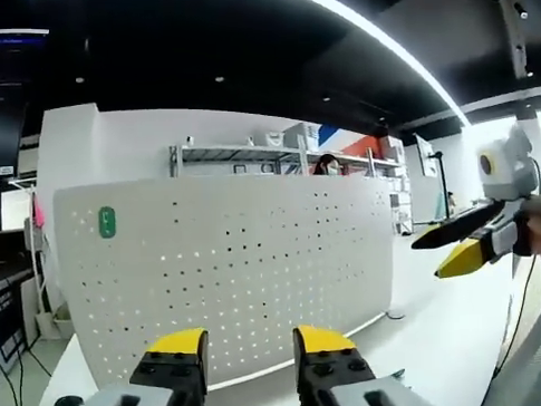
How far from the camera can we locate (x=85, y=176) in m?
2.024

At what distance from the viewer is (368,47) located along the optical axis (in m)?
2.278

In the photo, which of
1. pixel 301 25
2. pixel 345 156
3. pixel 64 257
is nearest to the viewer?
pixel 64 257

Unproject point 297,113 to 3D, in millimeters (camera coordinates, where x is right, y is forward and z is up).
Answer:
(443, 3550, 1424)

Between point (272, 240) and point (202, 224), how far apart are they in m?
0.122

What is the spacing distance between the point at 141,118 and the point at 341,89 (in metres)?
2.835

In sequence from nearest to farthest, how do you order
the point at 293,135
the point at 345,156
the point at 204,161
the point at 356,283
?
1. the point at 356,283
2. the point at 204,161
3. the point at 293,135
4. the point at 345,156

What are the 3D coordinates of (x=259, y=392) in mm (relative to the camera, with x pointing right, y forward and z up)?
(-10, 309, -322)

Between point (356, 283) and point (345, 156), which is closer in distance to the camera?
point (356, 283)

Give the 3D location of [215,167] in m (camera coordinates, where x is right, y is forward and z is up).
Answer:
(-0.704, 2.990, 0.462)

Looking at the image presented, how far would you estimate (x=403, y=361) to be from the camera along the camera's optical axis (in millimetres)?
323

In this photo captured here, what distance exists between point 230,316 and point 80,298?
23.9cm

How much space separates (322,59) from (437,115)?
140.30 inches

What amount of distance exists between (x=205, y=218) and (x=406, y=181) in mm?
5010

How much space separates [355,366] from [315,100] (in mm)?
3694

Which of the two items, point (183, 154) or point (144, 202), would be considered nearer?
point (144, 202)

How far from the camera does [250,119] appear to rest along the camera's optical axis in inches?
129.33

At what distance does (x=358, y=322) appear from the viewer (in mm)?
492

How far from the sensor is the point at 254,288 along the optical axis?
0.370m

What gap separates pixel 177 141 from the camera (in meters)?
2.775

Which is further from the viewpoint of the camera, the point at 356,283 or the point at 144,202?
the point at 356,283

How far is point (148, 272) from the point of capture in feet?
0.962

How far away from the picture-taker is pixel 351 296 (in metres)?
0.481
